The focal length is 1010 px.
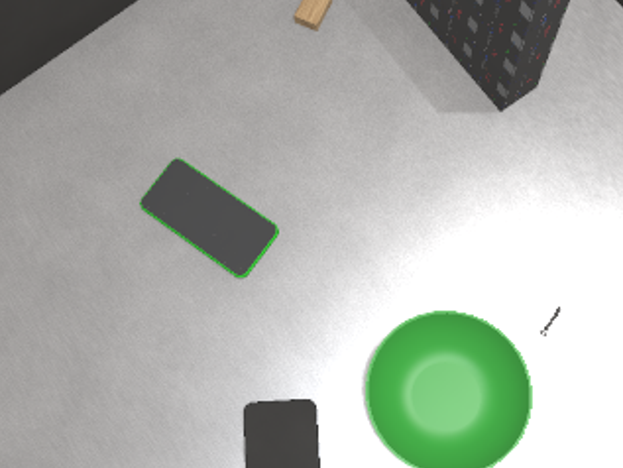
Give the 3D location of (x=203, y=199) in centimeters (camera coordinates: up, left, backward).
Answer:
(3.9, 12.1, -112.5)

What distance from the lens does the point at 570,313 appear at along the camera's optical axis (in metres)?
1.077

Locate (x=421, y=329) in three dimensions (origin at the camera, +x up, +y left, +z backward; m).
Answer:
(-0.099, -0.114, -1.056)

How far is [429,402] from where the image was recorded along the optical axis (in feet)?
3.464

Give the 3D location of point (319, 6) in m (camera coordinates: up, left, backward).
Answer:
(0.265, -0.009, -1.171)

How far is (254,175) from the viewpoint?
1138 millimetres

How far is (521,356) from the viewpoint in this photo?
1.028 meters

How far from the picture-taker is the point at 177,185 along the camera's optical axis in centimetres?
113.2

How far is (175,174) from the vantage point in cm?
113.6

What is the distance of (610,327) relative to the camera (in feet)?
3.512

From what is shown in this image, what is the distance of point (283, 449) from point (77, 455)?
22.0 centimetres

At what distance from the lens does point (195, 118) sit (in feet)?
3.811

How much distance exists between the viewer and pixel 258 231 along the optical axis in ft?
3.648
